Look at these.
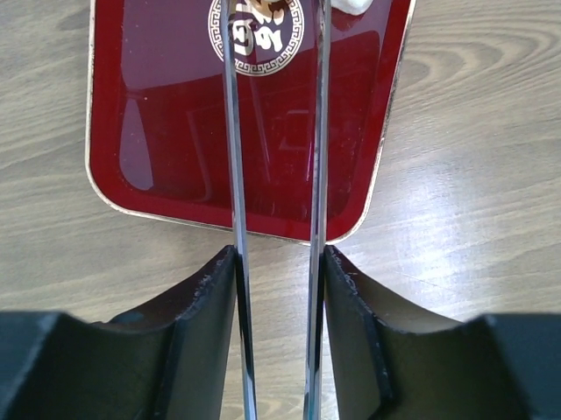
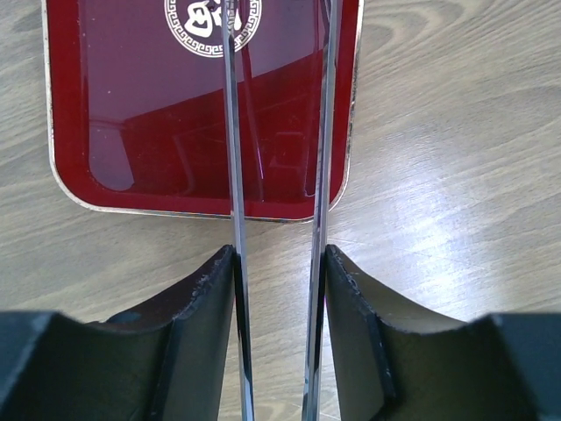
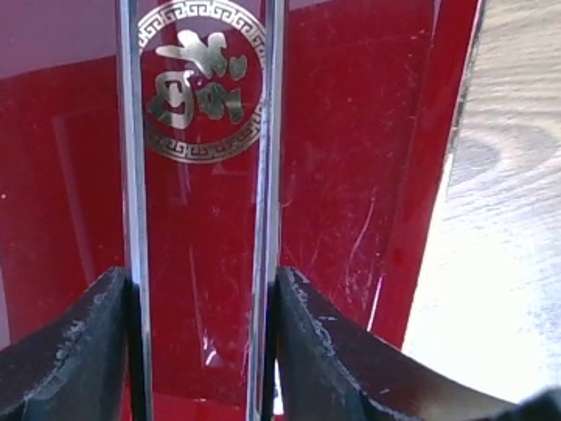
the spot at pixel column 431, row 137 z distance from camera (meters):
0.203
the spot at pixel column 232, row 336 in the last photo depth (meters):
0.213
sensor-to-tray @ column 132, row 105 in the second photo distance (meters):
0.204
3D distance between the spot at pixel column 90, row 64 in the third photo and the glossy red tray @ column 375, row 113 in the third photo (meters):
0.096
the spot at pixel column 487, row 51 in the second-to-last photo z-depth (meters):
0.198
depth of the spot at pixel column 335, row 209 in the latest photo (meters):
0.209
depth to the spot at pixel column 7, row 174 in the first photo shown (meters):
0.223
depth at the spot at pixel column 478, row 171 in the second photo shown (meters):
0.210
